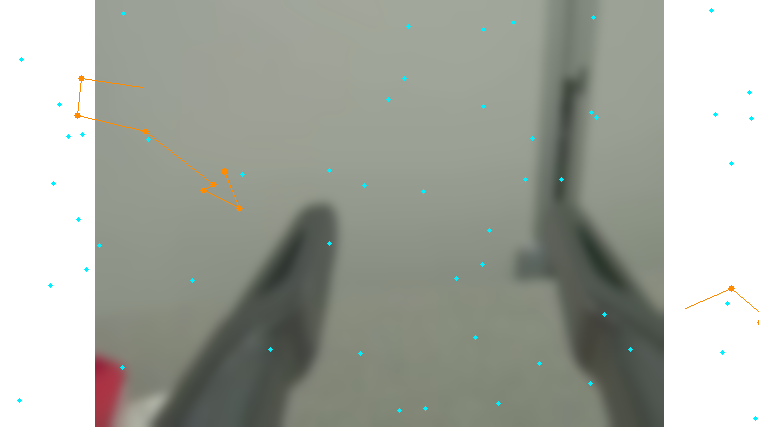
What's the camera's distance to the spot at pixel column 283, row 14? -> ~66.0 cm
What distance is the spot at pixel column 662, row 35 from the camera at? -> ~65.7 cm
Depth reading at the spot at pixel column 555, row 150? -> ~72.8 cm
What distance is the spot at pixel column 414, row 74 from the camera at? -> ~68.6 cm
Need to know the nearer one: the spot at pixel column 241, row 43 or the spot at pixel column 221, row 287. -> The spot at pixel column 241, row 43
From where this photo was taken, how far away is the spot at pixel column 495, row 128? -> ~71.3 cm
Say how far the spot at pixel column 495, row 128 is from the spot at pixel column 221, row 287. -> ~45.1 cm
